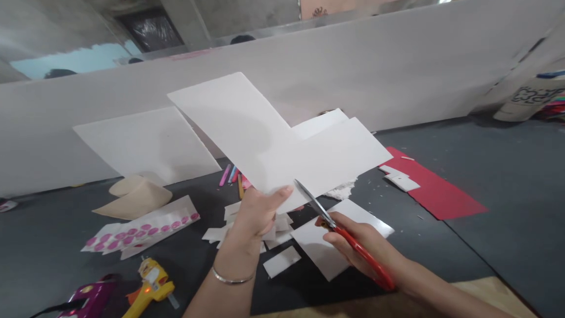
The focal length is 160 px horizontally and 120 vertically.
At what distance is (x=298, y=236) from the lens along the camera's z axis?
332 mm

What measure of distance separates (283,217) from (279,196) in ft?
0.59

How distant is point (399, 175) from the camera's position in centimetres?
42.5

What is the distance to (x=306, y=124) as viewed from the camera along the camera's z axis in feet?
0.94

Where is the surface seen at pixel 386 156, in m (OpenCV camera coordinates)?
(0.179, -0.005, 0.281)

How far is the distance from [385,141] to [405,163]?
0.15m

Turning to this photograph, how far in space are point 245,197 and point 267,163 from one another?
77mm

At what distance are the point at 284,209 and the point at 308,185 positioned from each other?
0.06 meters

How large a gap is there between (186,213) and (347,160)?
442mm

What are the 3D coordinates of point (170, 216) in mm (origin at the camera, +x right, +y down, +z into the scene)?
(-296, 200, 407)

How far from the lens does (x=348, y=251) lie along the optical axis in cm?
19.8

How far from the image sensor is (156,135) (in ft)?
1.47

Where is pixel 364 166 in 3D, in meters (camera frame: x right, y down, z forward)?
(0.139, 0.018, 0.274)

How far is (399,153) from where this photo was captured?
51.0 centimetres

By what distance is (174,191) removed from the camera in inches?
20.05

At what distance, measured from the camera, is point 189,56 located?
357 millimetres

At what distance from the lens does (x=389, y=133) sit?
0.61m
